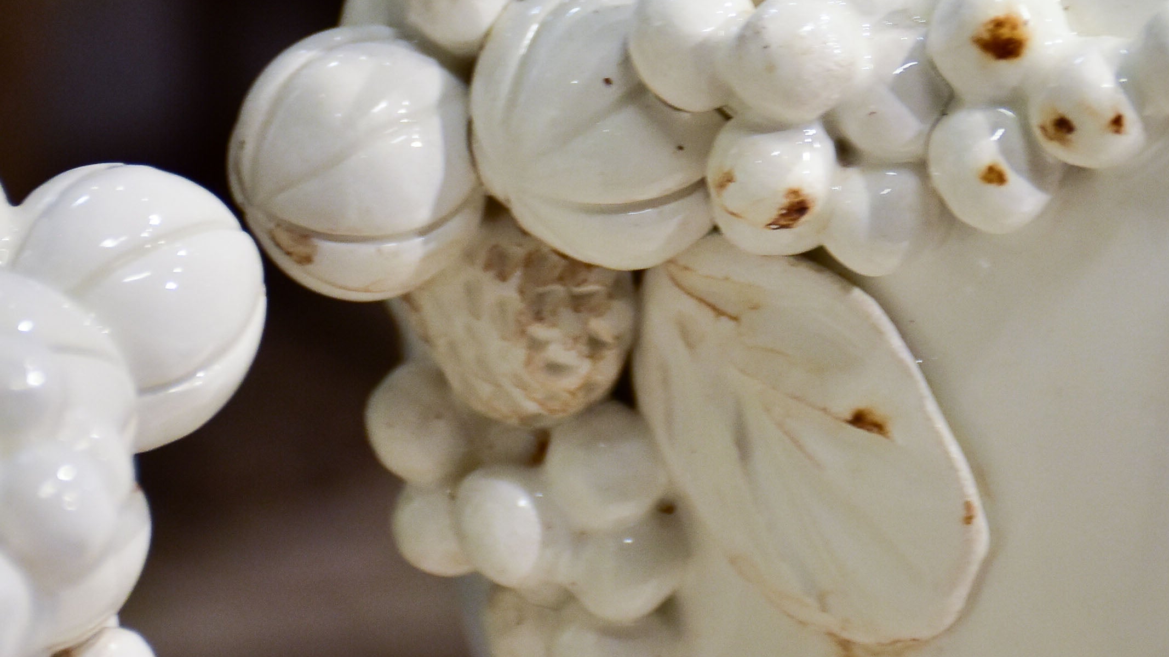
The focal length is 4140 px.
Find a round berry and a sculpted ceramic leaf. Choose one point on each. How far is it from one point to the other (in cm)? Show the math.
Round berry: pixel (798, 56), depth ≈ 56.0 cm
Sculpted ceramic leaf: pixel (807, 442), depth ≈ 59.0 cm
Gap in the image plane ≈ 5.6 cm
Depth gap = 59.0 - 56.0 = 3.0 cm
Straight-line distance = √(gap in the image plane² + depth gap²) = √(5.6² + 3.0²) = 6.4 cm
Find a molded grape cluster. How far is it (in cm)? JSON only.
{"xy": [827, 102], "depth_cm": 56.6}
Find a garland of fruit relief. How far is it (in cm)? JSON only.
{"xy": [649, 146], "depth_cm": 57.9}
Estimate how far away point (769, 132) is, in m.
0.570
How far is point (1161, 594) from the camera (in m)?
0.564
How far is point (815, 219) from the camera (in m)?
0.572
